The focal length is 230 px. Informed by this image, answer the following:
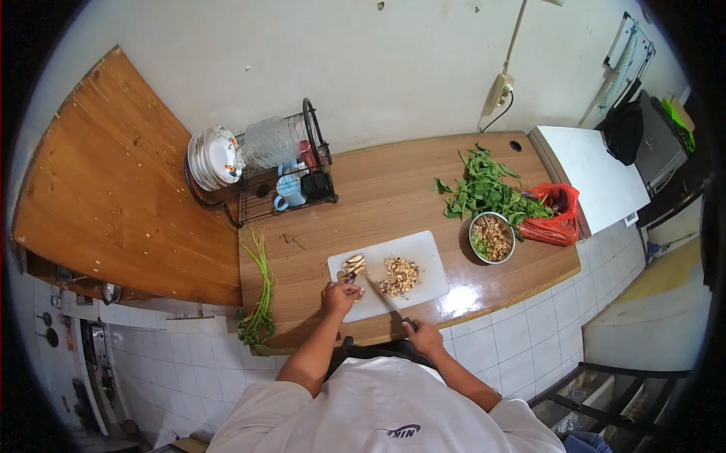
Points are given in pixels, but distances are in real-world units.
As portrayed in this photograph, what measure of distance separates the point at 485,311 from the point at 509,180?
53.4 cm

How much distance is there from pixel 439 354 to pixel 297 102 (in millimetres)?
862

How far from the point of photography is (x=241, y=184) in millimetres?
914

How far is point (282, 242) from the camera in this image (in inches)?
32.11

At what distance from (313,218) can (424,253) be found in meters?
0.414

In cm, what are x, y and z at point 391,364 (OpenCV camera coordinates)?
(6.4, 29.2, 44.8)

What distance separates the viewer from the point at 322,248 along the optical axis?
0.799 m

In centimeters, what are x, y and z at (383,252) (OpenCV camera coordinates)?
(7.1, 6.9, 77.4)

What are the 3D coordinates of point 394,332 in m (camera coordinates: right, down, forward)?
(0.103, 0.323, 0.695)

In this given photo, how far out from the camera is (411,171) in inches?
33.54

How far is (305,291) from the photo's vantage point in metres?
0.761

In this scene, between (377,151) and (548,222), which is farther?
(377,151)

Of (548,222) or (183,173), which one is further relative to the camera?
(548,222)

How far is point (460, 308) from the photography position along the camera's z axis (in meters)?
0.694

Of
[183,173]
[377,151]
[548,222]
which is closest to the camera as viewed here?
[183,173]

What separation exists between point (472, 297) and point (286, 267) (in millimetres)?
654

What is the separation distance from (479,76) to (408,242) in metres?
0.702

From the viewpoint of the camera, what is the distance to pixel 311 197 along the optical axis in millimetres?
858

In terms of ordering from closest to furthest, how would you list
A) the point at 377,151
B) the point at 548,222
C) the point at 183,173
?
the point at 183,173, the point at 548,222, the point at 377,151

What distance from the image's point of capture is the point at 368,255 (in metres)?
0.772

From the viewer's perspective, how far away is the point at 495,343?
47.61 inches

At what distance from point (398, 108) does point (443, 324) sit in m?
0.773
